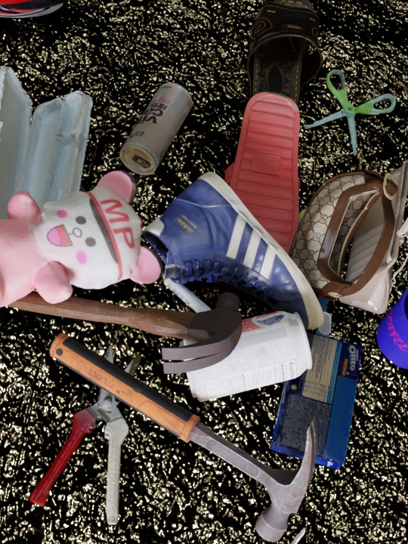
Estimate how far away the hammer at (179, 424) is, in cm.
73.3
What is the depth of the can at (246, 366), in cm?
78.0
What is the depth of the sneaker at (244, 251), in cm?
82.4
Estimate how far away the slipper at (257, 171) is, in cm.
93.2
